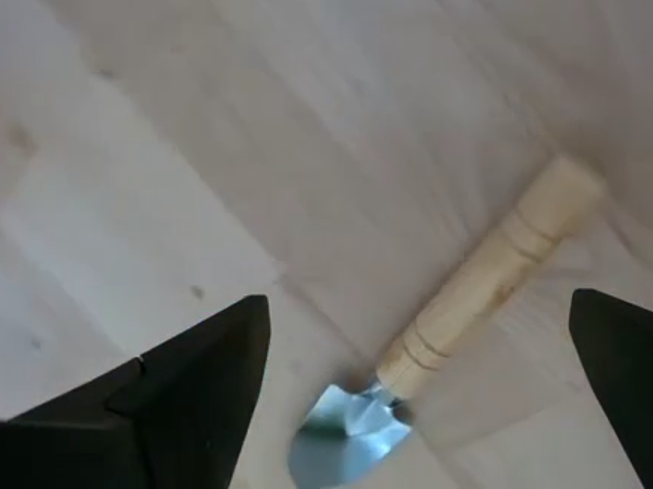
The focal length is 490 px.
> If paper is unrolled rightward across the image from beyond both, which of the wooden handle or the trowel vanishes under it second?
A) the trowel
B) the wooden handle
B
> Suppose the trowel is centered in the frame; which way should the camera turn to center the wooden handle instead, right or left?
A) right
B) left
A
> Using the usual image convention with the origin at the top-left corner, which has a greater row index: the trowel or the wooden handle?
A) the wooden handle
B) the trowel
B
